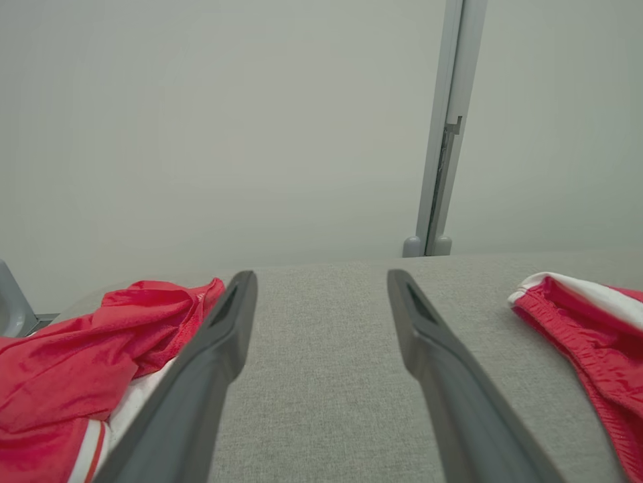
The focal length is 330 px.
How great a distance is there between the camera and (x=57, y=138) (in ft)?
2.073

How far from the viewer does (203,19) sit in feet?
1.839

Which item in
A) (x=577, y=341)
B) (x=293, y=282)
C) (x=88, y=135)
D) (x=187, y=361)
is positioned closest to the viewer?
(x=187, y=361)

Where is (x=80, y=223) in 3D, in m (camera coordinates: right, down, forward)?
(-0.519, -0.038, 0.712)

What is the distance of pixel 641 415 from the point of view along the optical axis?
19.1 cm

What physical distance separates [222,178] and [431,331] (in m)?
0.667

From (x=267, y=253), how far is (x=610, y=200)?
2.693ft

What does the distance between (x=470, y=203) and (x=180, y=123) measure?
629 mm

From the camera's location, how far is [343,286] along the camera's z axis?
1.249ft

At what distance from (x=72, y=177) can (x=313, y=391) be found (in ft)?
2.275

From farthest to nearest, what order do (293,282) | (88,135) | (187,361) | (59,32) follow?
1. (88,135)
2. (59,32)
3. (293,282)
4. (187,361)

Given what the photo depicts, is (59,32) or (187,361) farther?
(59,32)

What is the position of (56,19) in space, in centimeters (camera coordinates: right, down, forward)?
(-44.0, -36.9, 54.6)

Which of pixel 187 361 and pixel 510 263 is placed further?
pixel 510 263

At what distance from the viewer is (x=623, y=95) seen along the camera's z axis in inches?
24.95

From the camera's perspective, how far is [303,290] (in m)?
0.376

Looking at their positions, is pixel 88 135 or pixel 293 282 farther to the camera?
pixel 88 135

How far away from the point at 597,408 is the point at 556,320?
0.073 m

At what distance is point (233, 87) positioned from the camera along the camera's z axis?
0.610m

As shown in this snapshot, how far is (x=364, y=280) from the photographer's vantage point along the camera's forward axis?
394 millimetres

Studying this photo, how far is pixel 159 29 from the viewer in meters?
0.563

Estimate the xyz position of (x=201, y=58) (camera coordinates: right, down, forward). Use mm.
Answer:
(-208, -319, 587)

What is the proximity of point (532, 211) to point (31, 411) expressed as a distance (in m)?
0.891
